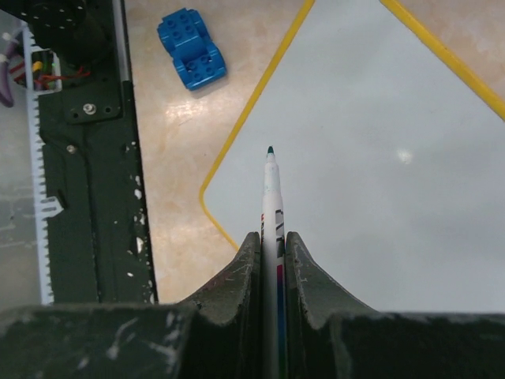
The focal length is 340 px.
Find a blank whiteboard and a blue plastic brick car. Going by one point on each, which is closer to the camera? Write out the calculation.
Blank whiteboard: at (437, 217), depth ≈ 22.9 cm
Blue plastic brick car: at (193, 51), depth ≈ 40.7 cm
Comparison: 22.9 < 40.7
Answer: blank whiteboard
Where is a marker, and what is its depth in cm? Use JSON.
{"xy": [272, 237], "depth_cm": 12.7}
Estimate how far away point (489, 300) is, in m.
0.230
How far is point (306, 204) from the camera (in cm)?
29.3
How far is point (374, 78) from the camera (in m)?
0.215
